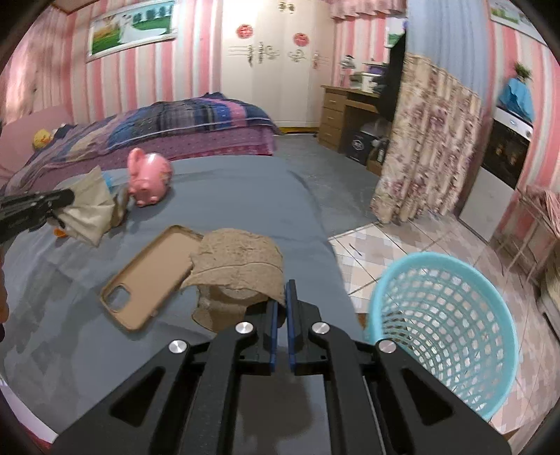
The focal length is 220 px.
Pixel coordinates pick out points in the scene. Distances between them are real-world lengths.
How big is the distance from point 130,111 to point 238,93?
1381 millimetres

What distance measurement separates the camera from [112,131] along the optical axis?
2.993 feet

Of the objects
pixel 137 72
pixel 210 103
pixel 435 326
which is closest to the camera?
pixel 435 326

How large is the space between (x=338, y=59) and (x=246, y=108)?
2233 millimetres

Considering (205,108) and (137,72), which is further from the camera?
(137,72)

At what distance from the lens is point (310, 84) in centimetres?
245.0

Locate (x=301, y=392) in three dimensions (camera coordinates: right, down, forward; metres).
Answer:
(0.017, 0.129, 0.135)

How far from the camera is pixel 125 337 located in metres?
0.149

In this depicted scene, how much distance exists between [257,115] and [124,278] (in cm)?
121.4

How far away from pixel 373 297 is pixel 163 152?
4.005ft

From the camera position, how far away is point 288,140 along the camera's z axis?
2.459 m

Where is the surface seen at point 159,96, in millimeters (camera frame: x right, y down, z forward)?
(-1663, -1827, 2198)

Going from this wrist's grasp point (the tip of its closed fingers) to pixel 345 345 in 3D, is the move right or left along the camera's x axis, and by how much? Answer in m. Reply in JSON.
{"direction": "right", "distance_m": 0.022}

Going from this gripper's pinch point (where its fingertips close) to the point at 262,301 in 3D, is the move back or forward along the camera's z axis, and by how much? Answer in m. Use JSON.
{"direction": "back", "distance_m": 0.027}

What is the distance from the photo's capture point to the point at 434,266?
259 mm

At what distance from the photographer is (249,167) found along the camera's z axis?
17.09 inches

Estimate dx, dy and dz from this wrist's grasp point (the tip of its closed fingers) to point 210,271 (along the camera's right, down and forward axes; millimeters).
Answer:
(-36, -16, -27)

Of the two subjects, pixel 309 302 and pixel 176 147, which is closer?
pixel 309 302

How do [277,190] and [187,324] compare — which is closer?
[187,324]

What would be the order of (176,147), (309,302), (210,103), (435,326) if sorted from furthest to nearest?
(210,103) > (176,147) > (435,326) > (309,302)

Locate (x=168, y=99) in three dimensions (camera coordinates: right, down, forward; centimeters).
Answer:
(-155.5, -179.8, 228.9)

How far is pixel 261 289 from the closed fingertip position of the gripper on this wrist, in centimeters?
3.4

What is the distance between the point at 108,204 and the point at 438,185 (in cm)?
153.4

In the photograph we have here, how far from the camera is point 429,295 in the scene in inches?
11.19

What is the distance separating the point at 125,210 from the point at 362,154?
6.945 feet

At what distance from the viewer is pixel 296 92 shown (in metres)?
2.453

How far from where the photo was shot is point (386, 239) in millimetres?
1071
